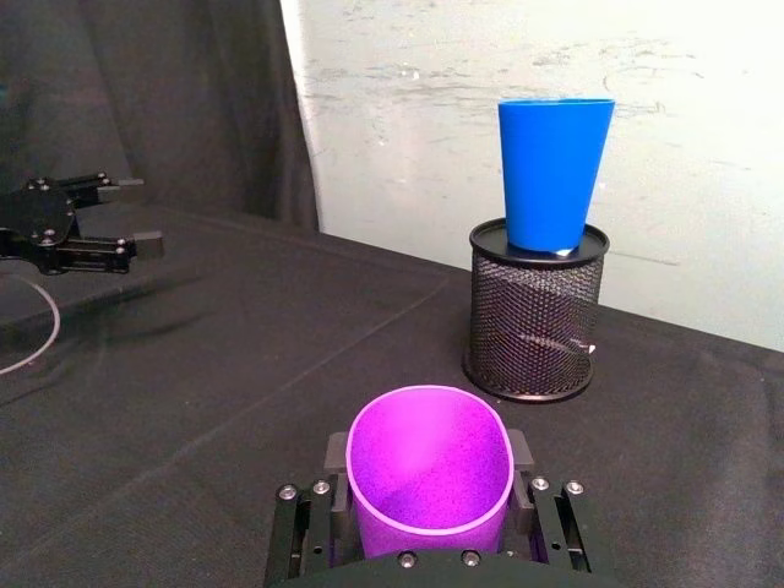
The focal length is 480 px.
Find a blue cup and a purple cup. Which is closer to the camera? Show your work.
Blue cup: pixel (551, 137), depth: about 25.1 cm
Purple cup: pixel (429, 452), depth: about 17.2 cm
Comparison: 17.2 < 25.1
Answer: purple cup
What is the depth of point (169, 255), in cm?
59.5
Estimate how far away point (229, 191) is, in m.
0.920
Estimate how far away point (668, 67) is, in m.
0.553
